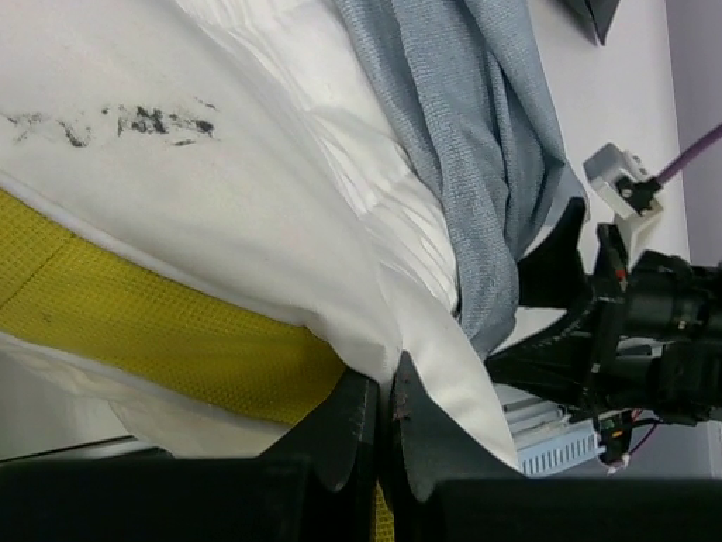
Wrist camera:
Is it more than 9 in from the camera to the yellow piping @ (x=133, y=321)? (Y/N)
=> N
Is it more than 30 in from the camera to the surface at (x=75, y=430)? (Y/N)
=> N
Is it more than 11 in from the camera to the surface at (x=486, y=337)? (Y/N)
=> Y
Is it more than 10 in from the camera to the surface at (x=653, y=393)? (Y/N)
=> Y
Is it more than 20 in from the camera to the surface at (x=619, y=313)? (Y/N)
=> N
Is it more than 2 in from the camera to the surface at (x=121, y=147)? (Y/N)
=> Y
